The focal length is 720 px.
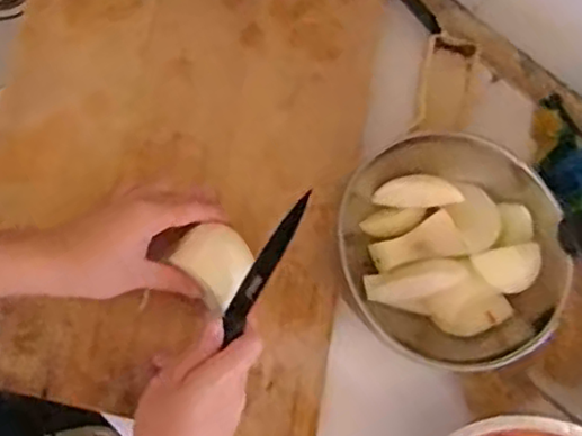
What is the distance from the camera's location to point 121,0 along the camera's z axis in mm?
551

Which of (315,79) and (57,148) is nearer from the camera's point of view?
(57,148)

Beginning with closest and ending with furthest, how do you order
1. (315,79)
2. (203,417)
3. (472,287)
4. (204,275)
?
(203,417)
(204,275)
(472,287)
(315,79)

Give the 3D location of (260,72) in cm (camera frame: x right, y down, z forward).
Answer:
(-2.4, -11.5, 56.9)

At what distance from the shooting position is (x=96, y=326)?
0.499m

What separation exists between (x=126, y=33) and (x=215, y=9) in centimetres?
7.4

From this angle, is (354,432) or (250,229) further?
(354,432)

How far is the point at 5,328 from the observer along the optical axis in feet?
1.570

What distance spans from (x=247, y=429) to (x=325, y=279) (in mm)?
121

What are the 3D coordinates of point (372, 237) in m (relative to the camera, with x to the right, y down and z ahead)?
(0.056, 0.013, 0.547)

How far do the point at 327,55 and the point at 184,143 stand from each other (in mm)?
138

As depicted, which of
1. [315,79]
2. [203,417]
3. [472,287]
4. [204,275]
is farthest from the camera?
[315,79]

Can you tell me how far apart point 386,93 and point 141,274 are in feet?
0.820

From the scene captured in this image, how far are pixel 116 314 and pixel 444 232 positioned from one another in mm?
238

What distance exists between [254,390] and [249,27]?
0.277 meters

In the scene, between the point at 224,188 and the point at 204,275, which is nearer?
the point at 204,275

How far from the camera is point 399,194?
1.787ft

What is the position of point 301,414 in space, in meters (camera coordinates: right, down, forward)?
(0.004, 0.135, 0.524)

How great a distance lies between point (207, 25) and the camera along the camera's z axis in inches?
22.22

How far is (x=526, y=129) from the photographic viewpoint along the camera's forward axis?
62.1 centimetres

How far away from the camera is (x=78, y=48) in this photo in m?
0.537

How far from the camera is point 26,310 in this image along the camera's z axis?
485 millimetres

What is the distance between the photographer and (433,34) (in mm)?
612
